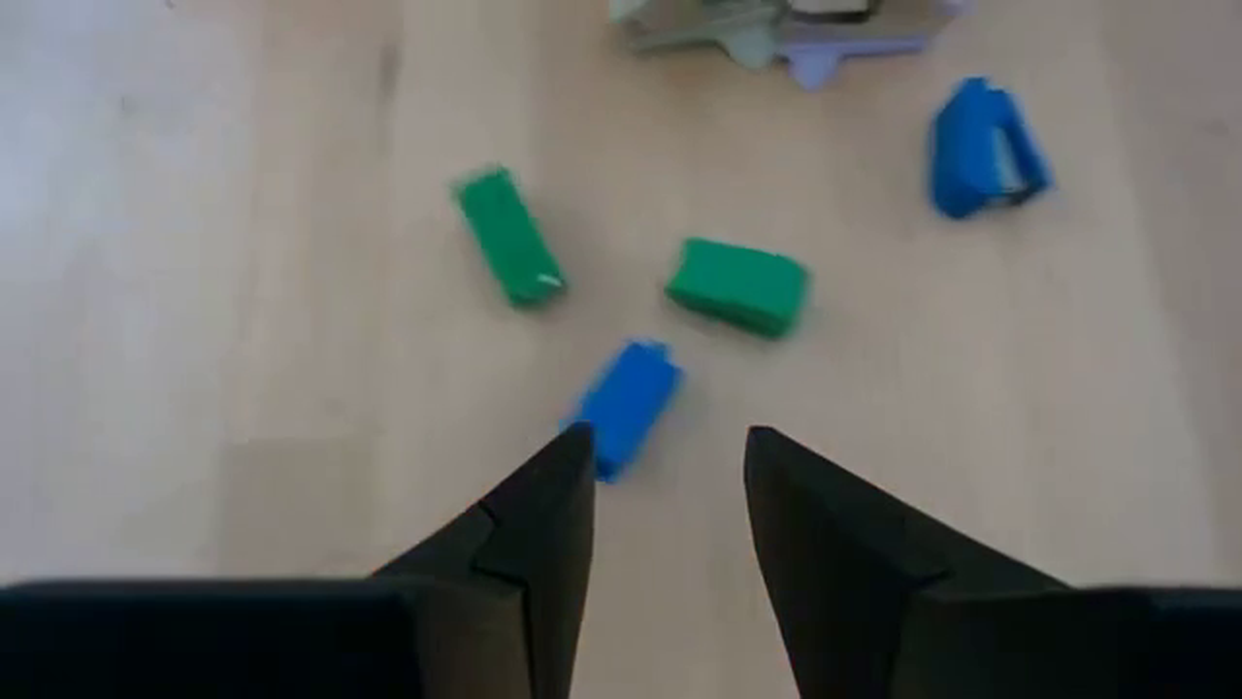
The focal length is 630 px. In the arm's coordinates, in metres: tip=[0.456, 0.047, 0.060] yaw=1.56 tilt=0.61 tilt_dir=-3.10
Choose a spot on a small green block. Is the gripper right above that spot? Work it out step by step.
Small green block: pixel (528, 274)
Going straight down, the gripper lands at: (665, 479)
Offset right in the picture ≈ -0.038 m
Offset up in the picture ≈ 0.056 m
Picture right, in the arm's axes = (cos(yaw), sin(yaw)) = (cos(1.56), sin(1.56)) = (0.011, 1.000)
Picture up, in the arm's axes = (-sin(yaw), cos(yaw)) = (-1.000, 0.011)
Move = offset right * picture right + offset up * picture up = -0.038 * (0.011, 1.000) + 0.056 * (-1.000, 0.011) = (-0.056, -0.037) m
Goal = tip + move = (0.456, 0.047) + (-0.056, -0.037) = (0.400, 0.010) m
Distance to move = sqrt((-0.056)^2 + (-0.037)^2) = 0.067 m
Lined up (within 0.02 m)? 0.067 >= 0.02, so no
